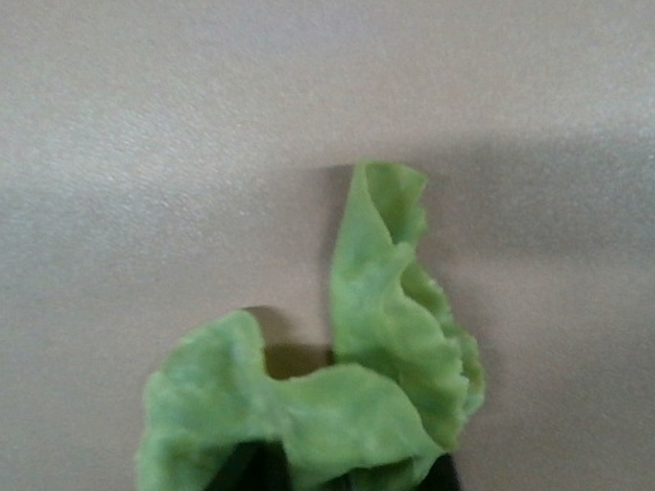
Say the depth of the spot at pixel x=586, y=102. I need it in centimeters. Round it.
14 centimeters from the camera.
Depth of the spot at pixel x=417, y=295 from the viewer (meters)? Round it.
I'd say 0.13 meters.
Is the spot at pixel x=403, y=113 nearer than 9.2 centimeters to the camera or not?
Nope.
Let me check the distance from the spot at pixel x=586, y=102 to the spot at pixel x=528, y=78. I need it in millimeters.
Roughly 16 millimeters.
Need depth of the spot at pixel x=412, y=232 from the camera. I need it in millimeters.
134 millimeters from the camera.
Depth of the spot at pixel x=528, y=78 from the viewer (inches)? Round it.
5 inches, roughly.
